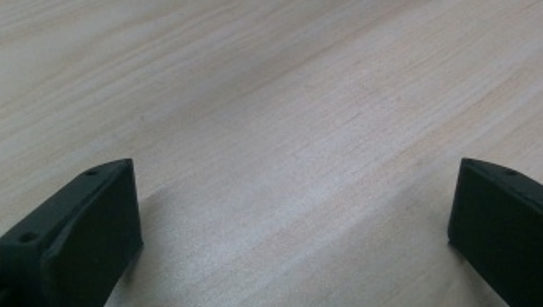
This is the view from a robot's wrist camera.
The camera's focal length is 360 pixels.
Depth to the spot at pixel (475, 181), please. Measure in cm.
8.4 centimetres
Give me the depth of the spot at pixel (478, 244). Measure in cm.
8.4 centimetres
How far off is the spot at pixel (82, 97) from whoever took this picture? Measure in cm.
12.8 centimetres
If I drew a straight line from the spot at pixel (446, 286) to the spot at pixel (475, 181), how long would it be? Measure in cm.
3.7 centimetres
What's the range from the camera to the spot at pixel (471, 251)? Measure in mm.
86 millimetres
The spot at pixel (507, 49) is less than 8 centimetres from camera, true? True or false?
false
